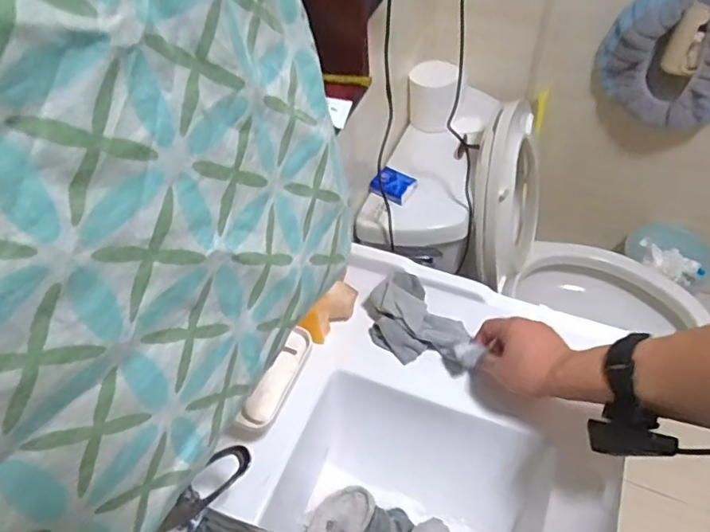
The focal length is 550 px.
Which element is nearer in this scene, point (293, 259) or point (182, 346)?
point (182, 346)

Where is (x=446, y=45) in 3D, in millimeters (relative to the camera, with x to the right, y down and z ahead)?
(221, -529, 1332)

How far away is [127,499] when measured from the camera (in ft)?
0.762

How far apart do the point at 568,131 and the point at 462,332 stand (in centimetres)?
95.6

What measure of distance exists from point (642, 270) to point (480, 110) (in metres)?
0.565

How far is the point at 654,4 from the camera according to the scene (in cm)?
115.7

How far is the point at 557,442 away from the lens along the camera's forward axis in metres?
0.632

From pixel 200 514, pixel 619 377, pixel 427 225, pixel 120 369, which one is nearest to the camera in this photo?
pixel 120 369

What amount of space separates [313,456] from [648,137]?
1.163 metres

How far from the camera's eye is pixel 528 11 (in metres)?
1.284

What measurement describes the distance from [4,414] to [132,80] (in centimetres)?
11.1

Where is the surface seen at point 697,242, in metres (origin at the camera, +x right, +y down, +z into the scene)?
(0.977, -0.067, 1.580)

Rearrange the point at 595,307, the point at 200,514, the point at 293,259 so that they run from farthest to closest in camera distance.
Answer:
1. the point at 595,307
2. the point at 200,514
3. the point at 293,259

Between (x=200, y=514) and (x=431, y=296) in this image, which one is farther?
(x=431, y=296)

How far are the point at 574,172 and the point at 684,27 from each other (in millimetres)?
470

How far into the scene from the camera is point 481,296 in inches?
29.36

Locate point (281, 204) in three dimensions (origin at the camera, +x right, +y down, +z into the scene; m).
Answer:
(-0.037, -0.031, 0.278)

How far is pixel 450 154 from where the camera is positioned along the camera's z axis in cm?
111.4

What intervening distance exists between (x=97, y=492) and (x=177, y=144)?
0.138 metres

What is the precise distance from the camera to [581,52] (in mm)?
1408

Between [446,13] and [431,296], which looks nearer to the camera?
[431,296]

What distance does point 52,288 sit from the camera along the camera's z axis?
6.74 inches

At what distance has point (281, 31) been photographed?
25.5cm
